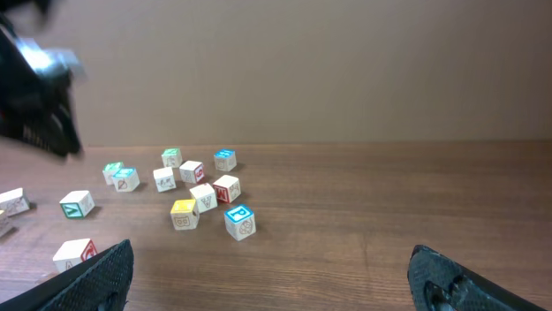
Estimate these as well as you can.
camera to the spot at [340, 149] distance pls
59.5 centimetres
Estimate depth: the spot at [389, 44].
52.8 centimetres
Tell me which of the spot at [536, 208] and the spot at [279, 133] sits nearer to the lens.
the spot at [536, 208]
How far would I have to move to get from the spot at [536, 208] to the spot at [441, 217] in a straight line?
13.3 centimetres
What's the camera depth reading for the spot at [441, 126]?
58.8 centimetres
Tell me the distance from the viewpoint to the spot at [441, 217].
38.7 centimetres
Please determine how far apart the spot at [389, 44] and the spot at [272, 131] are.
28.4 centimetres
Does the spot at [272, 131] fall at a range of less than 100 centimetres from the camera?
yes
